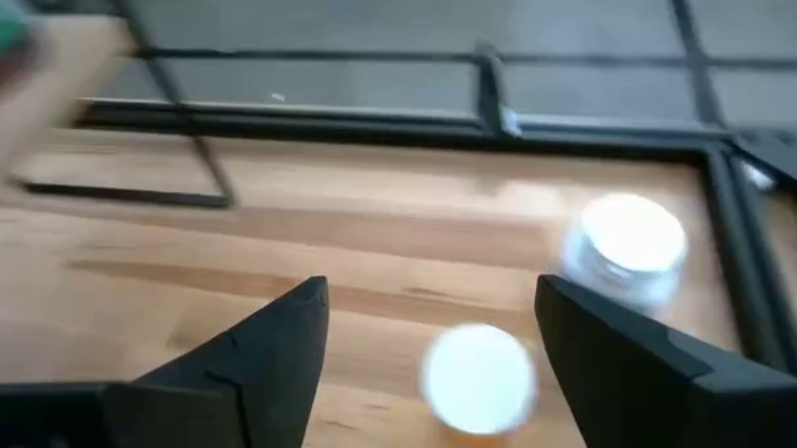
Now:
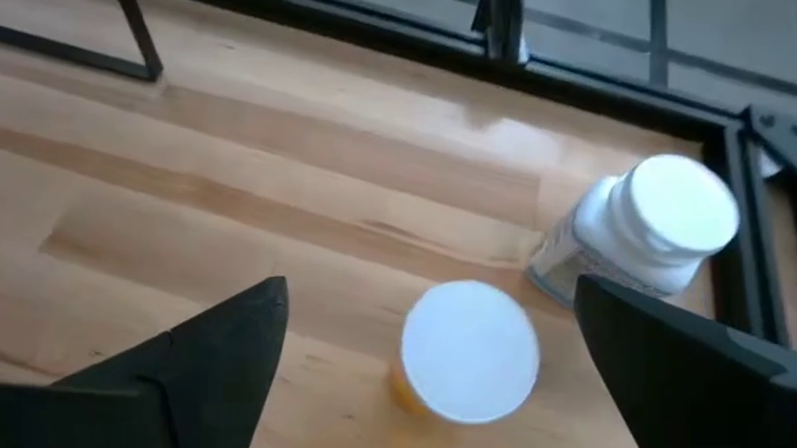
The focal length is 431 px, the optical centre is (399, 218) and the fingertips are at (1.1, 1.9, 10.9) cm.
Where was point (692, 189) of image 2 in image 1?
[640, 220]
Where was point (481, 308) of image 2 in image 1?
[483, 344]
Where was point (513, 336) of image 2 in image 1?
[508, 362]
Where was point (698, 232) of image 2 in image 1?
[647, 254]
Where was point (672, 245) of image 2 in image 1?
[628, 270]
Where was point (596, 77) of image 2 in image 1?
[582, 130]
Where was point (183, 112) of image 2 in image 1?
[256, 227]
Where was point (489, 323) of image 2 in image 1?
[489, 354]
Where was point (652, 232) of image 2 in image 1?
[610, 262]
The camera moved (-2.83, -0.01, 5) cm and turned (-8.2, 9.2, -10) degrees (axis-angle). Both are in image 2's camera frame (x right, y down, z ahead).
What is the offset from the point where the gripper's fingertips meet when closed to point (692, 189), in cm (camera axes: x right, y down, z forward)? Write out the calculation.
In image 1: (640, 220)
Lens distortion: small
Without the rotation = (640, 220) rotated by (8.2, -9.2, 10) degrees = (558, 194)
Parallax in x = 558 - 692 = -134 px
Pixels from centre = 558 - 399 = 159 px
Depth = (focal length * move right - pixels from centre * move ahead) / parallax = (431 * (-2.83) - 159 * 5) / (-134) = (-1219.73 - 795) / (-134) = -2014.73 / (-134) = 15.0 cm
Right of the camera ~ 10.3 cm
Down from the camera ~ -1.1 cm
Offset = (right, down, depth) - fingertips = (10.3, -1.1, 15.0) - (1.1, 1.9, 10.9) = (9.2, -3.0, 4.1) cm
Would the fingertips close on that exact spot? no
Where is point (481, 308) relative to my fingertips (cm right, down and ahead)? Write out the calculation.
In image 1: (483, 344)
Lens distortion: small
Without the rotation = (483, 344) rotated by (8.2, -9.2, 10) degrees = (395, 284)
Parallax in x = 395 - 481 = -86 px
Pixels from centre = 395 - 399 = -4 px
Depth = (focal length * move right - pixels from centre * move ahead) / parallax = (431 * (-2.83) - (-4) * 5) / (-86) = (-1219.73 - (-20)) / (-86) = -1199.73 / (-86) = 14.0 cm
Right of the camera = (x - centre x) * depth / focal length = (481 - 399) * 14.0 / 431 = 2.7 cm
Down from the camera = (y - centre y) * depth / focal length = (308 - 218) * 14.0 / 431 = 2.9 cm
Offset = (right, down, depth) - fingertips = (2.7, 2.9, 14.0) - (1.1, 1.9, 10.9) = (1.6, 1.0, 3.1) cm
Would the fingertips close on that exact spot? no
